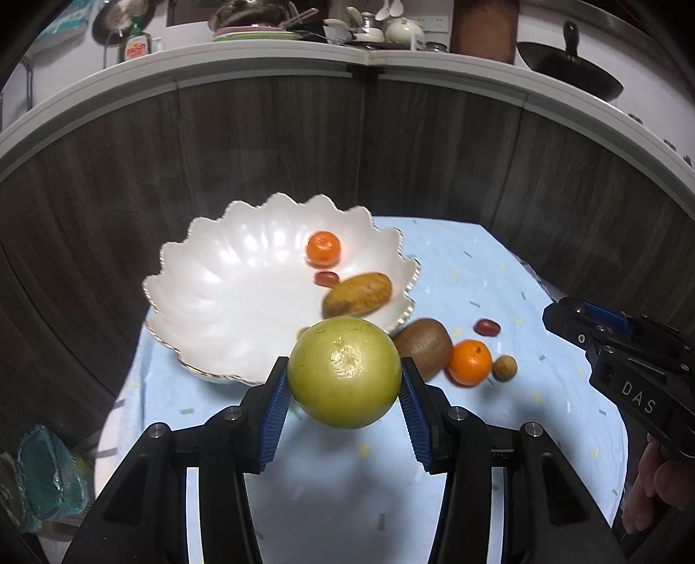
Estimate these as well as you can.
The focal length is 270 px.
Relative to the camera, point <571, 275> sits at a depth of 15 in.
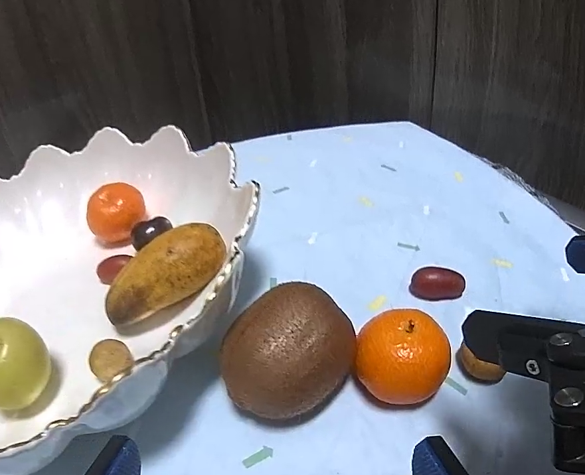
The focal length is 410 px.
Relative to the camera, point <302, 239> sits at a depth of 11 in.
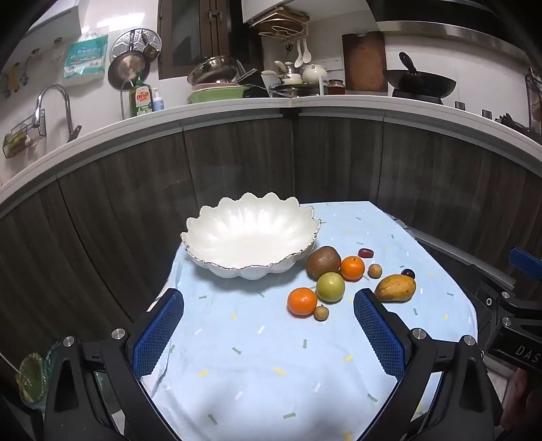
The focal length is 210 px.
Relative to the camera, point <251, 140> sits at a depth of 27 in.
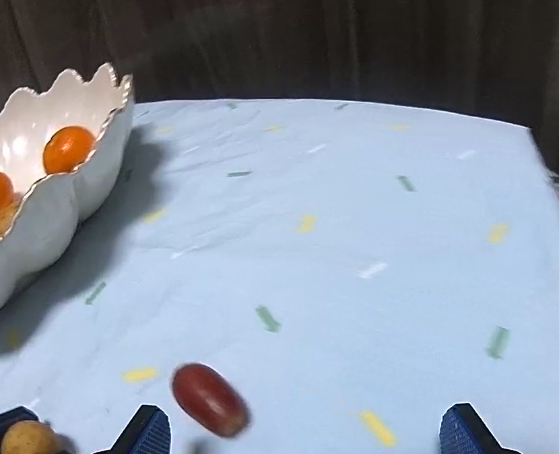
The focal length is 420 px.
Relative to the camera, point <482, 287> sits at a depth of 6 in.
